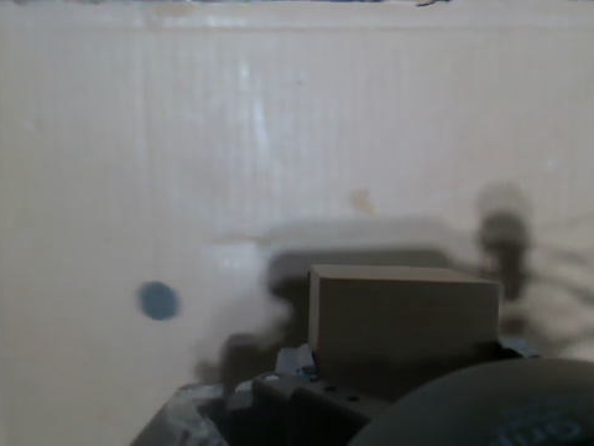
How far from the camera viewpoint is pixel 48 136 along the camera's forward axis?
0.970 ft

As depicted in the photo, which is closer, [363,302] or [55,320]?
[363,302]

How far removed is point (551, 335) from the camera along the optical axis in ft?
1.032

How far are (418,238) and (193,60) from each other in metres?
0.154

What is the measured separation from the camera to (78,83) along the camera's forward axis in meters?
0.294

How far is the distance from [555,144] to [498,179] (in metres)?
0.036

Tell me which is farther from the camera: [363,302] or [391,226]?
[391,226]

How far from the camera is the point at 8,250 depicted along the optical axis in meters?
0.300

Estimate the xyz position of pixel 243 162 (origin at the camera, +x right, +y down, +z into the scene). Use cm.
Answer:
(-2.9, -3.2, 30.1)

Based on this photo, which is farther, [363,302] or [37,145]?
[37,145]

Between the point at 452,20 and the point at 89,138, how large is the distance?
20.1 cm

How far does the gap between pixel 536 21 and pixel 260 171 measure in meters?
0.167

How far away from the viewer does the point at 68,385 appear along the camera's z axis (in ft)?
1.008

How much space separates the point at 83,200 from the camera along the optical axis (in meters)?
0.300

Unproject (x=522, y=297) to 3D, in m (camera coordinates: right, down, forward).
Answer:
(0.126, 0.042, 0.312)

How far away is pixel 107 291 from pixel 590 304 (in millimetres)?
267

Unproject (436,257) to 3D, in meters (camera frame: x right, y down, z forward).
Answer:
(0.077, 0.019, 0.308)

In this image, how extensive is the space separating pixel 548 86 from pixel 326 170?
12.8cm

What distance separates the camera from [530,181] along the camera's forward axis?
0.306 m

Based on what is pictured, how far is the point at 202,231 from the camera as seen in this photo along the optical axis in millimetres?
304

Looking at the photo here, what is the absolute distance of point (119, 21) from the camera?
0.292 metres
